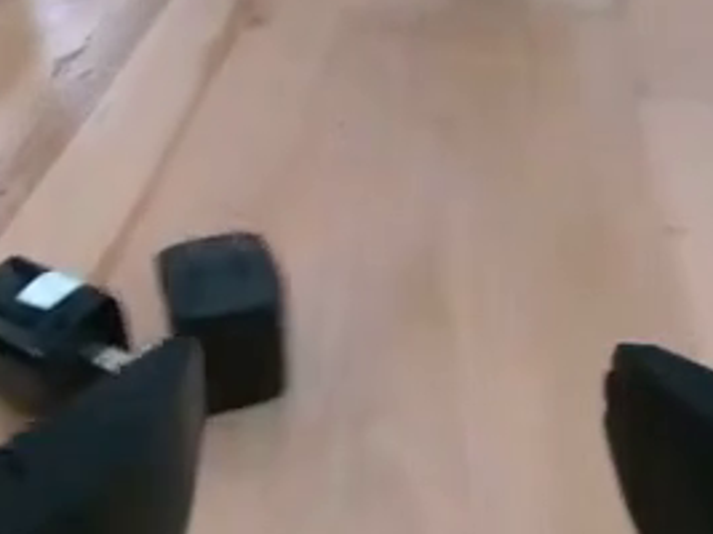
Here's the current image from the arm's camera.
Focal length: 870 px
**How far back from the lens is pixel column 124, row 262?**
29.2 centimeters.

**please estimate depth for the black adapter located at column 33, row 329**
22.1 centimeters.

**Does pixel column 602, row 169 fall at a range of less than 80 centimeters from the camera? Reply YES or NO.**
YES.

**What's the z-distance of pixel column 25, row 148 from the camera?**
34.6 centimeters.

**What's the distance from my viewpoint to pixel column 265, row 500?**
22.2 centimeters.

